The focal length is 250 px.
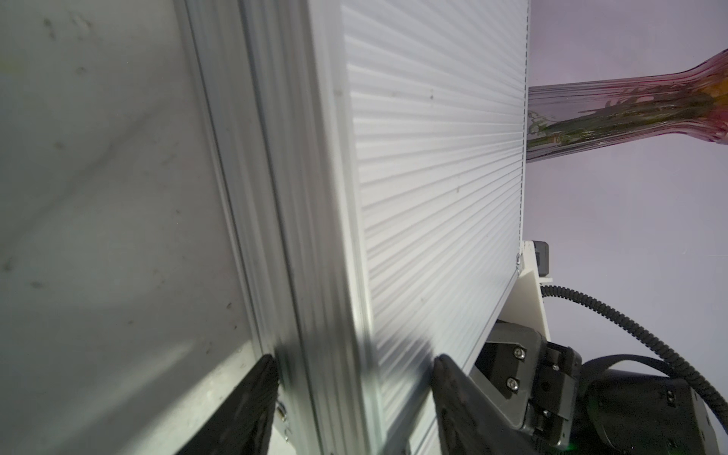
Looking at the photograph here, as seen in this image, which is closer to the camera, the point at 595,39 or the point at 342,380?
the point at 342,380

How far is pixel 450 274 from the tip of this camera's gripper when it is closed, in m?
0.05

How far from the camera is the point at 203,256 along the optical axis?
0.09 meters

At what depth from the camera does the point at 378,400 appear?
0.07m

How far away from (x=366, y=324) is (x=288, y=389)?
0.04 meters

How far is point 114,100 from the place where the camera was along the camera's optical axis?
7.2cm

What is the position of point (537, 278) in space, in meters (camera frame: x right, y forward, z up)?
(0.153, 0.220, -0.044)

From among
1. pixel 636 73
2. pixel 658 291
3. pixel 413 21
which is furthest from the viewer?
pixel 658 291

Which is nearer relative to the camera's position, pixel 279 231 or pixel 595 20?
pixel 279 231

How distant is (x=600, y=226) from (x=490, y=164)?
53.2cm

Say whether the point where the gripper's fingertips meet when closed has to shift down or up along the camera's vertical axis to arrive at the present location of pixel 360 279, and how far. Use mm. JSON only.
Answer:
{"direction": "up", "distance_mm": 37}

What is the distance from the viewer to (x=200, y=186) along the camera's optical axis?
3.50 inches

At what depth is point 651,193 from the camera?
43.4 cm

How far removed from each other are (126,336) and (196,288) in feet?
0.07

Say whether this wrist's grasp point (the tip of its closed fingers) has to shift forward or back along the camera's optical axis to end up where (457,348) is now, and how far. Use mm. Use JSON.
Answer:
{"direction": "forward", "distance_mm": 19}

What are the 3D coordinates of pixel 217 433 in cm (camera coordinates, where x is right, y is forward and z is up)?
(-3.4, 6.1, -4.7)

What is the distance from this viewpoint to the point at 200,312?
91 mm

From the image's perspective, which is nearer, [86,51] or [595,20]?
[86,51]

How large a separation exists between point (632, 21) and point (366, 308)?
635mm

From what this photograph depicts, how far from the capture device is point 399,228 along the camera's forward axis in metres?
0.07

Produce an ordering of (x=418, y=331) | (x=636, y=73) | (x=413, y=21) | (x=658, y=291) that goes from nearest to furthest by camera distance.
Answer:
(x=413, y=21) → (x=418, y=331) → (x=636, y=73) → (x=658, y=291)

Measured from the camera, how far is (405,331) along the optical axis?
0.08 m

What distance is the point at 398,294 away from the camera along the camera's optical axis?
7.6 centimetres

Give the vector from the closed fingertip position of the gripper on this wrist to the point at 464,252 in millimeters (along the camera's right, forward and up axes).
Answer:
(45, 14, 39)

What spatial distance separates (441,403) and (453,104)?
0.309 ft

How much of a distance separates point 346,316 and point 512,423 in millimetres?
200

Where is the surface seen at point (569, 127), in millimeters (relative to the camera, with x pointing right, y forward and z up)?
(287, 347, 124)
